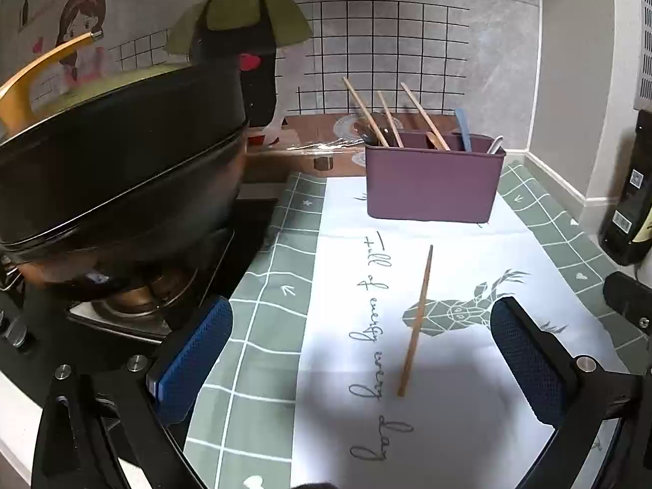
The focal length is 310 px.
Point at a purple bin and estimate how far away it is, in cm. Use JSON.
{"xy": [413, 183], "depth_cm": 40.1}
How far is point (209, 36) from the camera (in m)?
0.42
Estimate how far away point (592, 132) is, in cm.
34.3
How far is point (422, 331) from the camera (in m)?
0.26
